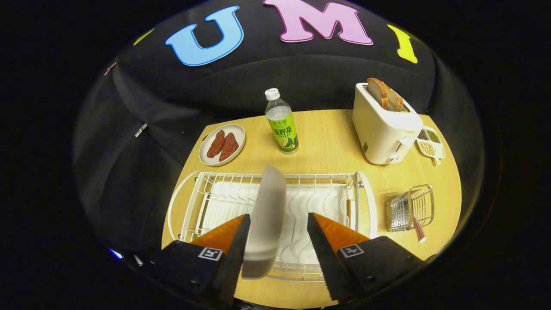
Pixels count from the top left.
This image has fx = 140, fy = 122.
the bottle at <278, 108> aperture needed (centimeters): 5
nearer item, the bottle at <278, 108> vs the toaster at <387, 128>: toaster
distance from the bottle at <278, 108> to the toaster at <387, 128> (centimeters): 23
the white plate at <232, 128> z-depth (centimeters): 52
